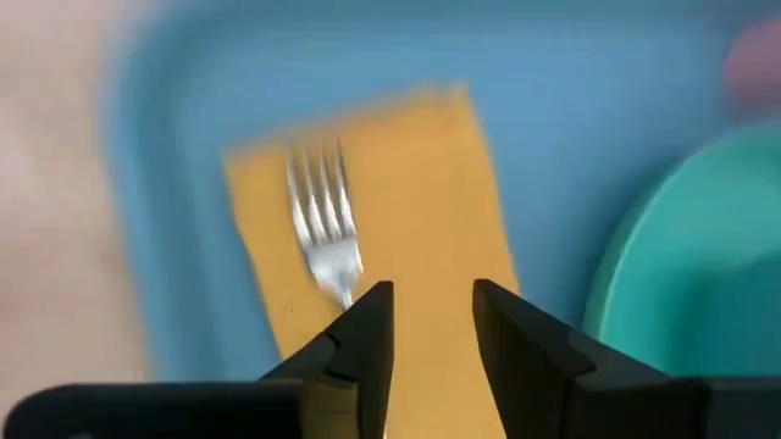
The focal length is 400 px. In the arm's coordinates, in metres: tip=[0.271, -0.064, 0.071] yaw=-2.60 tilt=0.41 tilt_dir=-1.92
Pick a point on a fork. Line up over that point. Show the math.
Fork: at (323, 232)
Going straight down, the gripper lands at: (362, 249)
Offset right in the picture ≈ -0.018 m
Offset up in the picture ≈ 0.009 m
Picture right, in the arm's axes = (cos(yaw), sin(yaw)) = (cos(-2.60), sin(-2.60)) = (-0.857, -0.516)
Picture up, in the arm's axes = (-sin(yaw), cos(yaw)) = (0.516, -0.857)
Move = offset right × picture right + offset up × picture up = -0.018 × (-0.857, -0.516) + 0.009 × (0.516, -0.857) = (0.020, 0.002) m
New position = tip + move = (0.271, -0.064) + (0.020, 0.002) = (0.291, -0.062) m
Distance to move = √(0.020² + 0.002²) = 0.02010 m
Lined up already (within 0.02 m)? 0.02010 ≥ 0.02, so no
